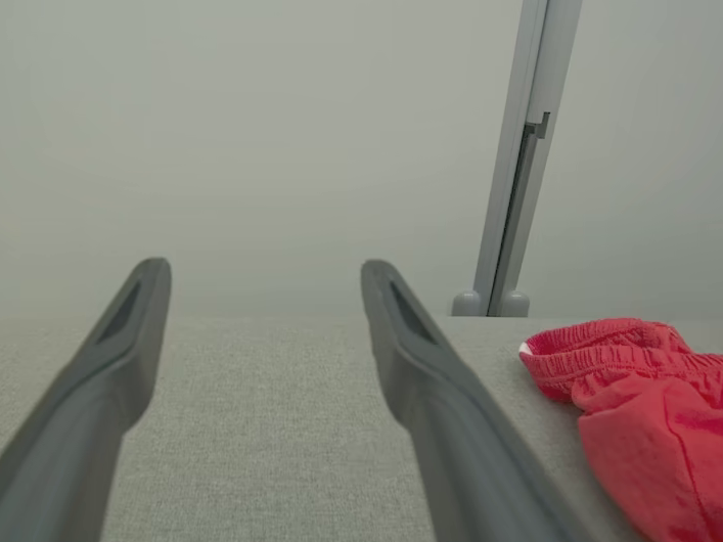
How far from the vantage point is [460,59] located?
63.6cm

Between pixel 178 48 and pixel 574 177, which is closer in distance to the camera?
pixel 178 48

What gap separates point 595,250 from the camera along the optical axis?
780mm

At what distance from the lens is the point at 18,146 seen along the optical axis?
2.004 feet

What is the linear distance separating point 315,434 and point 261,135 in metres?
0.445

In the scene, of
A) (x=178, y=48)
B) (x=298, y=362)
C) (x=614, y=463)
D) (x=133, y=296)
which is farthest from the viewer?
(x=178, y=48)

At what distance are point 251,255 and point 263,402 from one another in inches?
16.11

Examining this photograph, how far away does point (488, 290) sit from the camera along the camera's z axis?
0.797m

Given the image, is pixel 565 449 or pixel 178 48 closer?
pixel 565 449

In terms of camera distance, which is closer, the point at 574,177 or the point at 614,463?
the point at 614,463

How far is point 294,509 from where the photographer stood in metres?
0.269

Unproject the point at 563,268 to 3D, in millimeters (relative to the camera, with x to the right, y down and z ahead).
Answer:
(293, -5, 790)

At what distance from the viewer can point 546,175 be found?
0.720 metres

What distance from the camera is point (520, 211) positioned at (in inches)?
29.27

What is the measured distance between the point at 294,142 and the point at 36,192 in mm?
375

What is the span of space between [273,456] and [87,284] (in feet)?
1.838

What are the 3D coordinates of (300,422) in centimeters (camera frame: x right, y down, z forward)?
(-4.0, 9.8, 32.8)

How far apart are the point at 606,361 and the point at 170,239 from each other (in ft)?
1.870

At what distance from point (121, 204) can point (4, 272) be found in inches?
8.98

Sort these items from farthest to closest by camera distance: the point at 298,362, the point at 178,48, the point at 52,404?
the point at 178,48 → the point at 298,362 → the point at 52,404

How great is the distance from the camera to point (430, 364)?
8.0cm

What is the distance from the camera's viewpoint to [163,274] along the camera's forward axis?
0.094m

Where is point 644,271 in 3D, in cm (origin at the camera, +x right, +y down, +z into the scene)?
(41.1, -0.1, 80.4)
